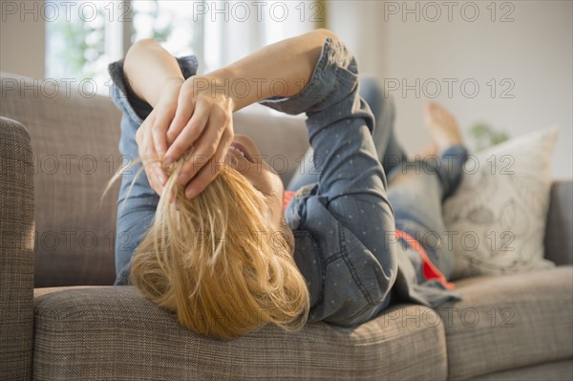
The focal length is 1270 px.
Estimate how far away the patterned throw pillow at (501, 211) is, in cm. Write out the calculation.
Edge pixels: (501, 142), (500, 273)
Real size ≈ 25.1 cm
Size in the image = √((501 - 500)² + (273 - 142)²) = 131 px
Distance from the camera = focal length × real size / size in the image = 1270 × 25.1 / 131 = 243.3 cm
